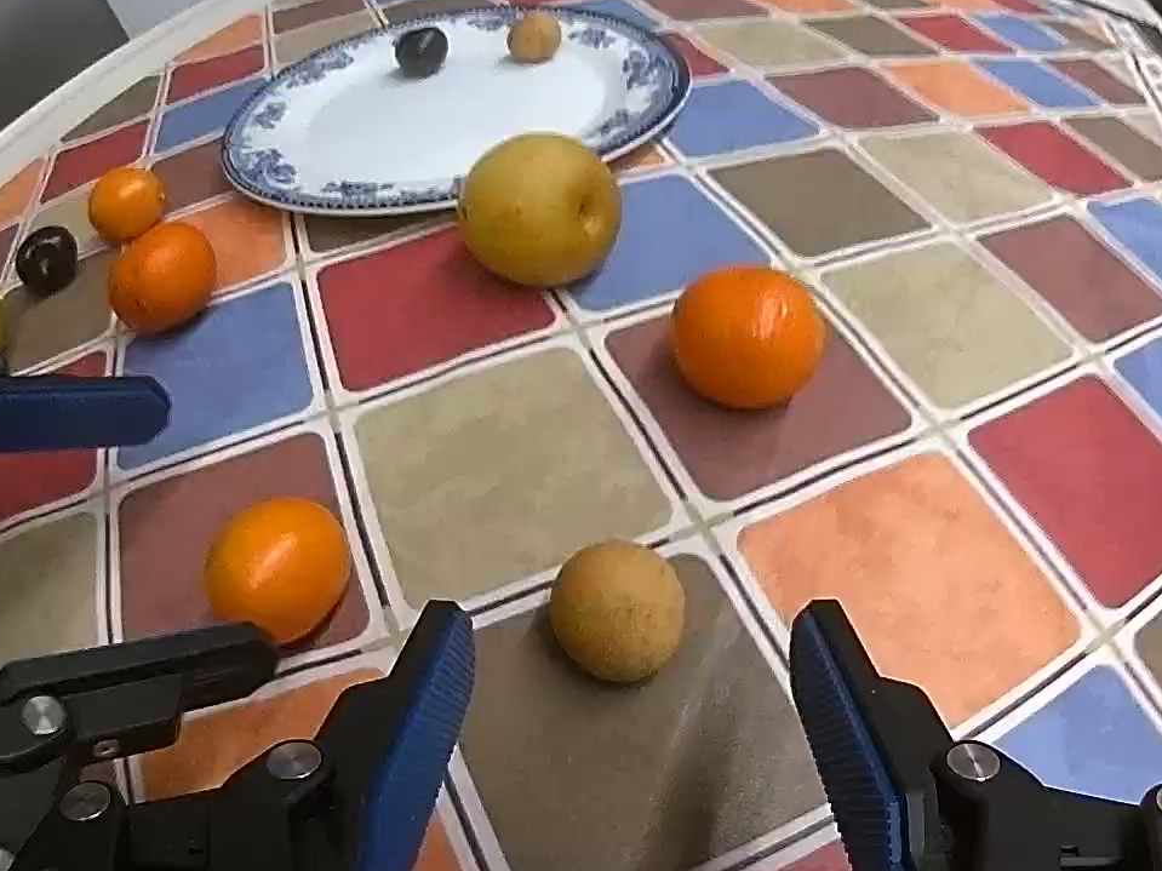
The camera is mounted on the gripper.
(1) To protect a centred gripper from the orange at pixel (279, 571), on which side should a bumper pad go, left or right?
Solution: Left.
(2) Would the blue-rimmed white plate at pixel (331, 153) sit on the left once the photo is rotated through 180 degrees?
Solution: No.
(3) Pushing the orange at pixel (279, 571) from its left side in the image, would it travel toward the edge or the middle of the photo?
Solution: The middle.
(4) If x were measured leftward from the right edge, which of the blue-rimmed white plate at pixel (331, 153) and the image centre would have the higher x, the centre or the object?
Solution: The object.
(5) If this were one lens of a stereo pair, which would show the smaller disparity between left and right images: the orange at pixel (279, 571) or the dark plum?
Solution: The dark plum.
